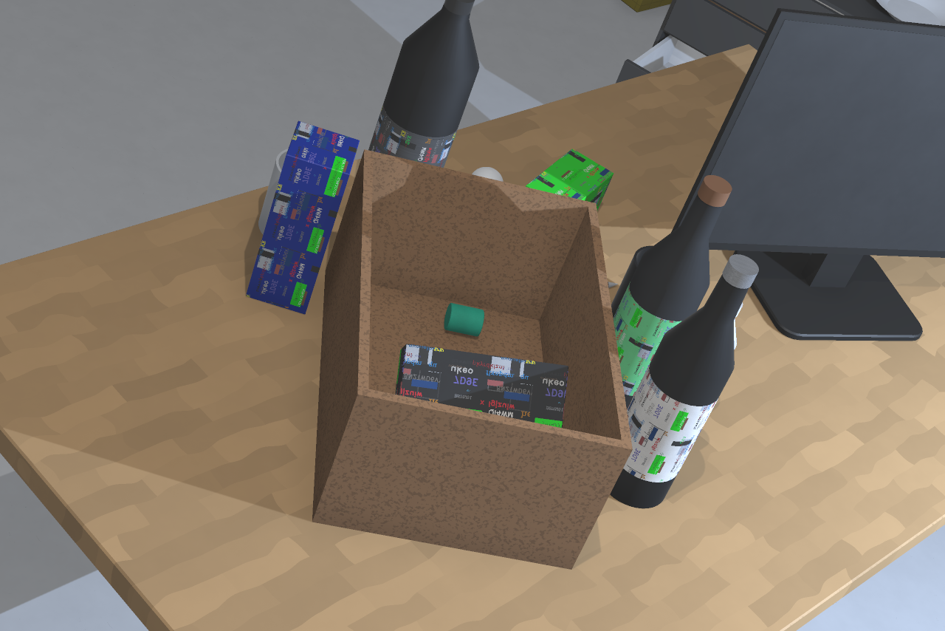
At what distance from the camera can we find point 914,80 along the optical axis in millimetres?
1944

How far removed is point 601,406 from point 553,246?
0.926 feet

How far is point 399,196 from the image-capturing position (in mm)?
1829

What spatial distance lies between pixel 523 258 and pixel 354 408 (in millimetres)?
428

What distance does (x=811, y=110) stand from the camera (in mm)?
1926

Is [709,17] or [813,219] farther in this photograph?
[709,17]

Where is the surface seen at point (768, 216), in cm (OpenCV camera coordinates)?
(35.2, -11.8, 202.6)

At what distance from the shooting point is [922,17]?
328.1 cm

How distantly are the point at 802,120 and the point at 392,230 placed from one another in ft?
1.590

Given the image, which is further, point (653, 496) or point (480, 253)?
point (480, 253)

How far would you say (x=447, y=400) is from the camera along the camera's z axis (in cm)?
162.7

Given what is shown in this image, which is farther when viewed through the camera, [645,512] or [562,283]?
[562,283]

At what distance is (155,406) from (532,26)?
2.458 metres

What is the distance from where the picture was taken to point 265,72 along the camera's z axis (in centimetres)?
347.4

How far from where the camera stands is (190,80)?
11.066ft

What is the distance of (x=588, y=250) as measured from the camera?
1812 mm

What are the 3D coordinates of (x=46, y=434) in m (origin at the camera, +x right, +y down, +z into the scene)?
(-0.398, 0.111, 1.595)

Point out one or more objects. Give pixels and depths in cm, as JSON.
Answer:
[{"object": "monitor", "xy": [834, 171], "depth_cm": 200.8}, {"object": "box", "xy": [302, 216], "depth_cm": 175.8}]
